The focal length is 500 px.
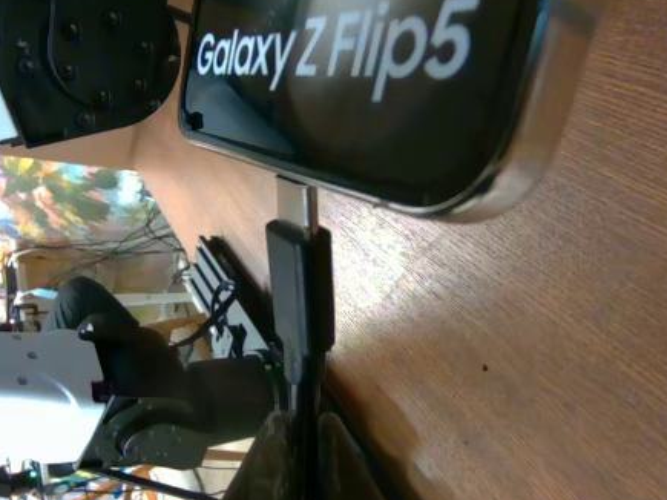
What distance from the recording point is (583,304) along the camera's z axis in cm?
22.9

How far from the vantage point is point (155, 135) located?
69.7 centimetres

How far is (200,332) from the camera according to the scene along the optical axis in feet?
1.391

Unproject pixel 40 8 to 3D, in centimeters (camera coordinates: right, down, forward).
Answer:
(-9.6, -7.9, 15.7)

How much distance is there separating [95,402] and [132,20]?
203 mm

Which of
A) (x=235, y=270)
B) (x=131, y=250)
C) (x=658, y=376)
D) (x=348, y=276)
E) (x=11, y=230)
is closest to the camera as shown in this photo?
(x=658, y=376)

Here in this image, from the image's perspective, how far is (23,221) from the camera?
7.968 feet

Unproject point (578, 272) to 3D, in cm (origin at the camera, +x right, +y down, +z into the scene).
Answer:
(11.2, 1.0, 23.2)

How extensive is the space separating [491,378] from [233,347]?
22.5 centimetres

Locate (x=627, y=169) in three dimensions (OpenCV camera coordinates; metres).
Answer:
(0.125, -0.034, 0.216)

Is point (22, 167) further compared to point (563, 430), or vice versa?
point (22, 167)

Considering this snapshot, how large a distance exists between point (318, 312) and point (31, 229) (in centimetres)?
283.6

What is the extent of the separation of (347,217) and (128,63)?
207 mm

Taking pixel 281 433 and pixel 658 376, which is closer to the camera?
pixel 281 433

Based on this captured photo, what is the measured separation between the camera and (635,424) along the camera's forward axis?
0.211 metres

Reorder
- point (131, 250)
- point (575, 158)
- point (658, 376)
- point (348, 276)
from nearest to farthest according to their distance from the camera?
point (658, 376), point (575, 158), point (348, 276), point (131, 250)

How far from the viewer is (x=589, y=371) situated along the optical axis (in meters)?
0.226

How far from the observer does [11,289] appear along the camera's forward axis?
7.860 ft

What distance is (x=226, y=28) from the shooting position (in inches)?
3.14

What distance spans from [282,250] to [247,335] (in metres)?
0.332

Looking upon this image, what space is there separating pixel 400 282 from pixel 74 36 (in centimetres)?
22.2

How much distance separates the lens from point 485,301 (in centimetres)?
27.0

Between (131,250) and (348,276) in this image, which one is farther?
(131,250)
